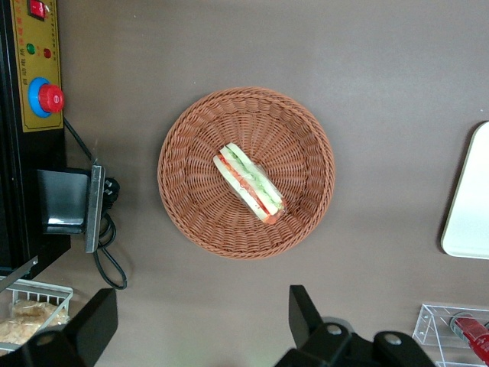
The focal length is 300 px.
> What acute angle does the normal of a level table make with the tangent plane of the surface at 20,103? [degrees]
1
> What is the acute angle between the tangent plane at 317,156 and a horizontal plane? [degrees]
62
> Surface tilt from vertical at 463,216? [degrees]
89
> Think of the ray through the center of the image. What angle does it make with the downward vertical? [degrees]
14
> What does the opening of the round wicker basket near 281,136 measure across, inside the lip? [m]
0.28
